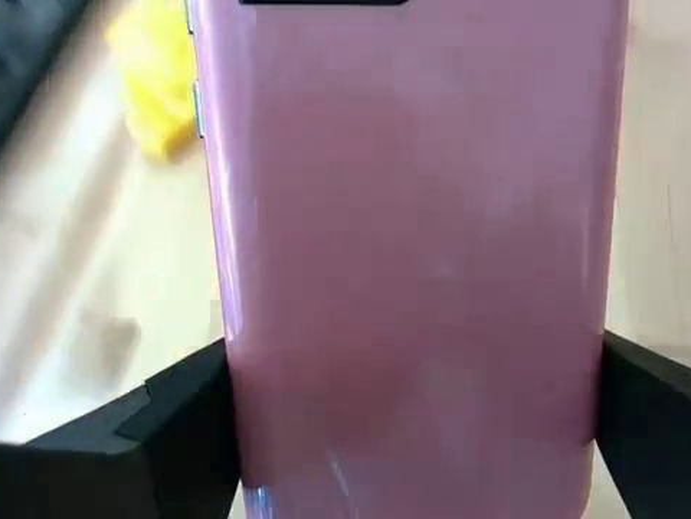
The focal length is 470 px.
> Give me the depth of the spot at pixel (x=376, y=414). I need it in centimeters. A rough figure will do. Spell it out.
eight centimetres
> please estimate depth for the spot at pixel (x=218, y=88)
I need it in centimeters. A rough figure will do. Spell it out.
seven centimetres
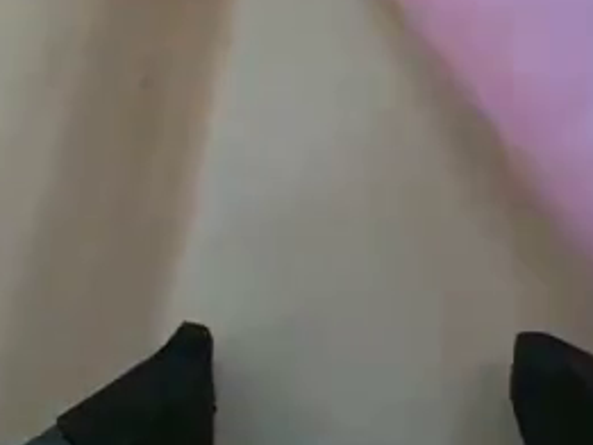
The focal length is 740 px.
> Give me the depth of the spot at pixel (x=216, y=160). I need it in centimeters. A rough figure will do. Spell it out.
twelve centimetres
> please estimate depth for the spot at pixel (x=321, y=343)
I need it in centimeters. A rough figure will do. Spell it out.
eleven centimetres
